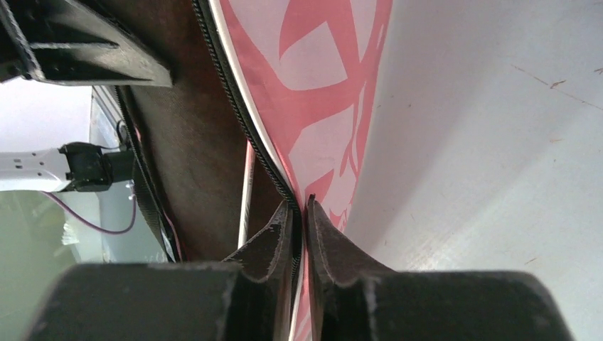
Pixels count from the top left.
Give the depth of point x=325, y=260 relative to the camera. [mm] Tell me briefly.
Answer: 78mm or so.
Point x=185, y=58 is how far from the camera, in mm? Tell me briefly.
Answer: 182mm or so.
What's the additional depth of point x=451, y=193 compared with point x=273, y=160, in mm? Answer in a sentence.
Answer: Point x=451, y=193 is farther by 138mm.
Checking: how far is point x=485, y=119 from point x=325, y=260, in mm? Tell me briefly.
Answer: 209mm or so.
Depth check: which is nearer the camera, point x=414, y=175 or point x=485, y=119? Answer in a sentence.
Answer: Point x=485, y=119 is closer.
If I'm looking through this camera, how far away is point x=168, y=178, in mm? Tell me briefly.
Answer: Approximately 244mm.
